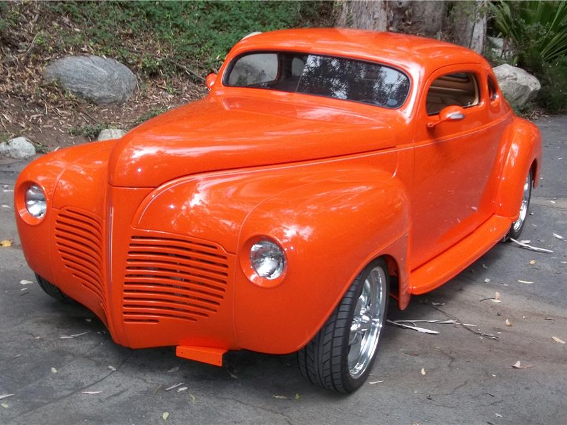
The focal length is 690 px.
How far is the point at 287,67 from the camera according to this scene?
439 cm

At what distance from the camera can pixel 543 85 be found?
1134 centimetres

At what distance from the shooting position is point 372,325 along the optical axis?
3580 mm

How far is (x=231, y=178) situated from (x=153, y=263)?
529mm

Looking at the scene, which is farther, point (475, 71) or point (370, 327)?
point (475, 71)

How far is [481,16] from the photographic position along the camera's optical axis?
399 inches

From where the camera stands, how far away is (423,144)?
4.06m

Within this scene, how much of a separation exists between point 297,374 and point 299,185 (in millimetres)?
1005

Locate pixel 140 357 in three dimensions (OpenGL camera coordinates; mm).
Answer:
(-748, -762, -3634)

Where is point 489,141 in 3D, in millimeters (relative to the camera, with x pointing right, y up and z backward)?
(1472, 510, -4937)

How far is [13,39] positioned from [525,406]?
750 cm

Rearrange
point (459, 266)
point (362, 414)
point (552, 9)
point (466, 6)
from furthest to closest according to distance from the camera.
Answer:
point (552, 9) > point (466, 6) > point (459, 266) > point (362, 414)

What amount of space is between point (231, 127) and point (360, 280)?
3.30 feet

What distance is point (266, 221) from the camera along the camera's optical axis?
2917mm

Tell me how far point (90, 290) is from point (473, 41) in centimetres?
870

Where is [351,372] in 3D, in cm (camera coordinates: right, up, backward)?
(34, -79, -342)

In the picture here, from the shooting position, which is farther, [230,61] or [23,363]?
[230,61]

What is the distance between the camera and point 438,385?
3.52 m

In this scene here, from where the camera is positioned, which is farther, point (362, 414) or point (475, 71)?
point (475, 71)

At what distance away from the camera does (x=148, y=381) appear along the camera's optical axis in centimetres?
342

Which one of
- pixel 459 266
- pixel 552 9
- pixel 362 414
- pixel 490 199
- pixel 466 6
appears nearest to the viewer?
pixel 362 414

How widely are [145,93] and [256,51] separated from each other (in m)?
4.75

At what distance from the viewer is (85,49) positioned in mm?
8913
